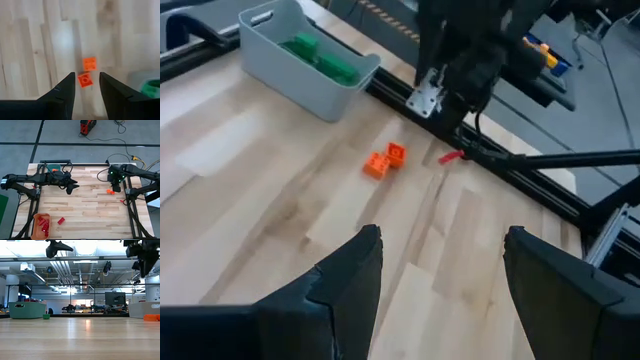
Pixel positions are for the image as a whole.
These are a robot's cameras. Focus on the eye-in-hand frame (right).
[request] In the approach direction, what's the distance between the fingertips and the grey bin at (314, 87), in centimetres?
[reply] 40
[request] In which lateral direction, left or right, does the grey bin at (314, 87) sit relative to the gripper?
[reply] left
